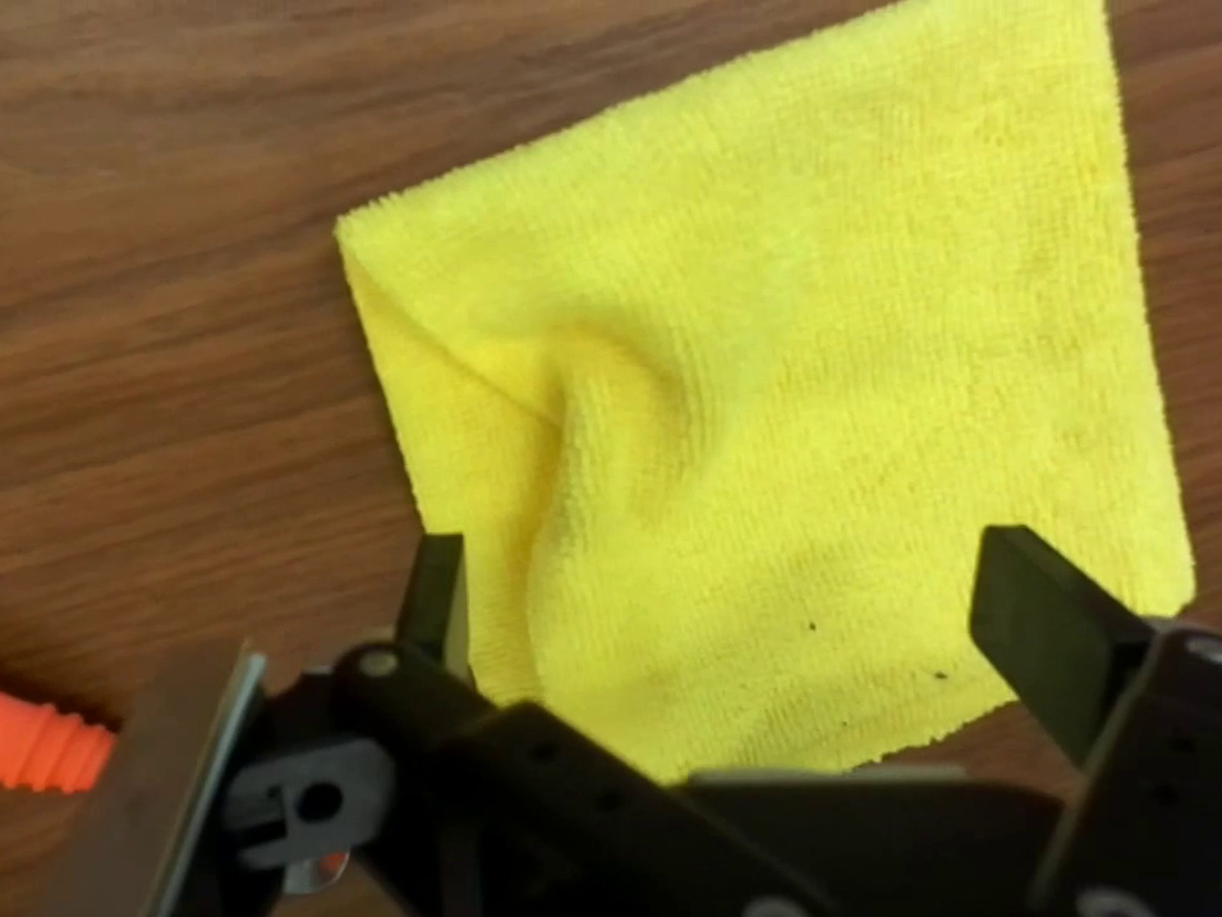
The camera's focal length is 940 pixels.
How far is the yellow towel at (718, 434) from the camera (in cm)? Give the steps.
True size ≈ 15.4 cm
Edges: (431, 529), (1141, 297)
Size in pixels = √((1141 - 431)² + (529 - 297)²) = 747 px
Distance from the camera = focal length × true size / size in pixels = 940 × 15.4 / 747 = 19.4 cm
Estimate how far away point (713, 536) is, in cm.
19.3
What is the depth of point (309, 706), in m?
0.114
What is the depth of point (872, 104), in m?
0.174
